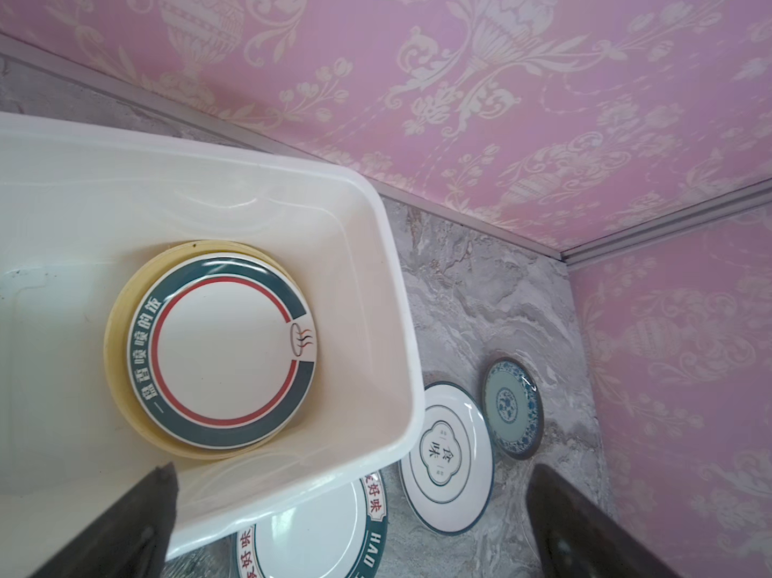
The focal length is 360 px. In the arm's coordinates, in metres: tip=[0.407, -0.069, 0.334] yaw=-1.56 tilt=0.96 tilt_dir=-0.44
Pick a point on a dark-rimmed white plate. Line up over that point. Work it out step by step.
Dark-rimmed white plate: pixel (219, 353)
Spot straight below the gripper: (180, 445)
Error right in the image ≈ 0.028 m
Error up in the image ≈ 0.079 m
Image right, in the arm's axes = (cos(yaw), sin(yaw)) = (cos(-1.56), sin(-1.56)) = (0.011, -1.000)
Image up, in the arm's axes = (-sin(yaw), cos(yaw)) = (1.000, 0.011)
Move = error right · image right + error up · image up = 0.028 · (0.011, -1.000) + 0.079 · (1.000, 0.011) = (0.079, -0.027) m
New position = tip + move = (0.407, -0.069) + (0.079, -0.027) = (0.486, -0.096) m
Length of the move = √(0.079² + (-0.027)²) = 0.083 m
Already lined up (within 0.02 m)? 0.083 ≥ 0.02, so no
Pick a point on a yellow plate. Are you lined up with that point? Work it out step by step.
Yellow plate: pixel (115, 341)
Spot straight below the gripper: (180, 445)
Error right in the image ≈ -0.062 m
Error up in the image ≈ 0.078 m
Image right, in the arm's axes = (cos(yaw), sin(yaw)) = (cos(-1.56), sin(-1.56)) = (0.011, -1.000)
Image up, in the arm's axes = (-sin(yaw), cos(yaw)) = (1.000, 0.011)
Move = error right · image right + error up · image up = -0.062 · (0.011, -1.000) + 0.078 · (1.000, 0.011) = (0.077, 0.063) m
New position = tip + move = (0.407, -0.069) + (0.077, 0.063) = (0.484, -0.006) m
Length of the move = √(0.077² + 0.063²) = 0.099 m
Lined up (within 0.02 m)? 0.099 ≥ 0.02, so no
